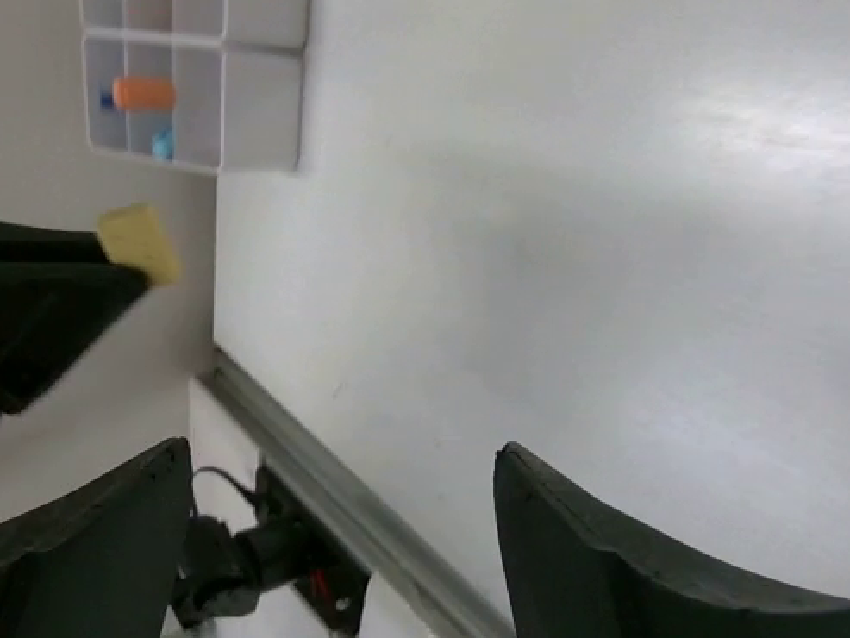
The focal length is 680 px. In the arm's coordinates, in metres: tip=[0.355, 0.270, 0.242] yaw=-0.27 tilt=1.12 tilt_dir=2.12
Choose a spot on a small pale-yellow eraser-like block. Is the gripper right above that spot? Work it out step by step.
Small pale-yellow eraser-like block: pixel (135, 242)
Spot straight below the gripper: (816, 352)
Offset right in the image ≈ -0.155 m
Offset up in the image ≈ 0.043 m
Image right, in the arm's axes = (cos(yaw), sin(yaw)) = (cos(-0.27), sin(-0.27)) = (0.964, -0.267)
Image up, in the arm's axes = (-sin(yaw), cos(yaw)) = (0.267, 0.964)
Move = offset right * image right + offset up * image up = -0.155 * (0.964, -0.267) + 0.043 * (0.267, 0.964) = (-0.138, 0.083) m
Target = tip + move = (0.355, 0.270) + (-0.138, 0.083) = (0.217, 0.353) m
Length of the move = sqrt((-0.138)^2 + 0.083^2) = 0.161 m
Lined up (within 0.02 m)? 0.161 >= 0.02, so no
